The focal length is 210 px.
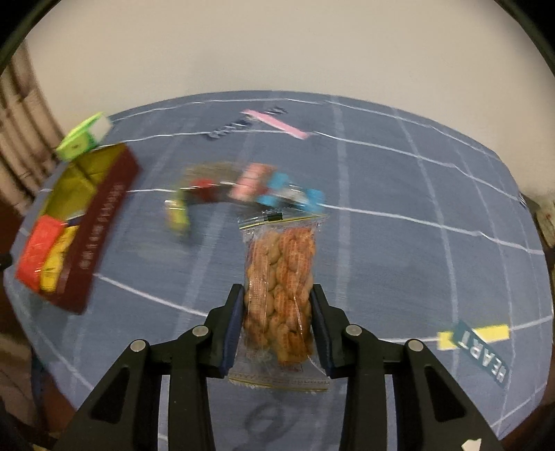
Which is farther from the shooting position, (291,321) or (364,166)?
(364,166)

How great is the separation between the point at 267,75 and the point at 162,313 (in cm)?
45.0

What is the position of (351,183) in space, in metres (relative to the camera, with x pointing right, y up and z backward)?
(0.086, 0.060, -0.231)

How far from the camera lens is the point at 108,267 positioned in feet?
0.614

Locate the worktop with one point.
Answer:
[399, 215]

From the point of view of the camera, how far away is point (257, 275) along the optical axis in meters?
0.112

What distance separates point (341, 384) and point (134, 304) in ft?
0.648

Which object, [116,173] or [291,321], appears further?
[116,173]

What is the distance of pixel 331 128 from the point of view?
0.290 meters

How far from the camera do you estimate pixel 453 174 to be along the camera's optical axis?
0.796ft

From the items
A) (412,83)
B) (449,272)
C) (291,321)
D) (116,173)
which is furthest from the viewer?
(412,83)

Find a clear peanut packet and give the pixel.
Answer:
(281,263)

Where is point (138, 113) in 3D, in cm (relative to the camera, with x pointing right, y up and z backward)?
(-35.2, 31.0, -39.1)

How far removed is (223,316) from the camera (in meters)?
0.087

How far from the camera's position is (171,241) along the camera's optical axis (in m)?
0.201

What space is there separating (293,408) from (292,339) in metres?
0.088

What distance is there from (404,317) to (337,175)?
0.171 metres

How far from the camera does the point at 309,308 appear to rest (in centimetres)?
10.0

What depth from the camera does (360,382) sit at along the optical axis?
5.0 cm
